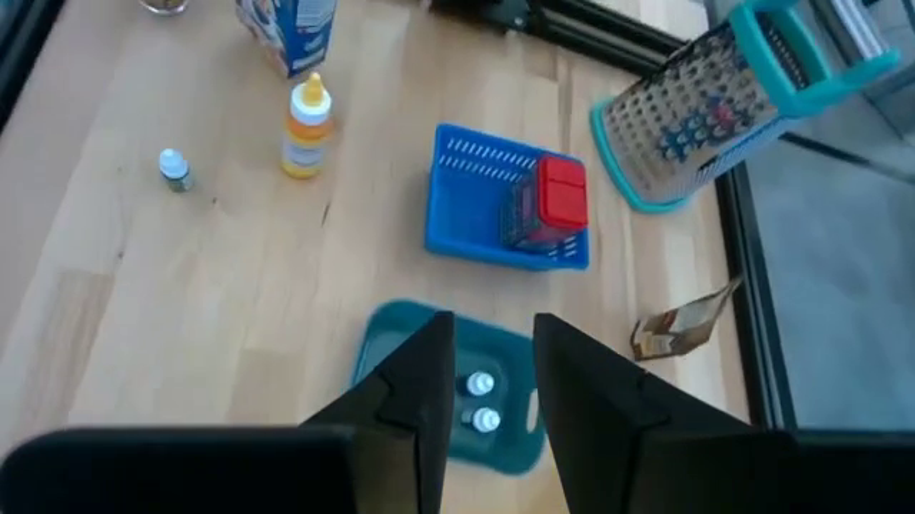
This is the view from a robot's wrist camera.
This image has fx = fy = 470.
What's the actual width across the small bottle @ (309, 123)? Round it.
approximately 3 centimeters

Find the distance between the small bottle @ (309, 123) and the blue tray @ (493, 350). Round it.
approximately 24 centimeters

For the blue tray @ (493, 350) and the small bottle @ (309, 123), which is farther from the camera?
the blue tray

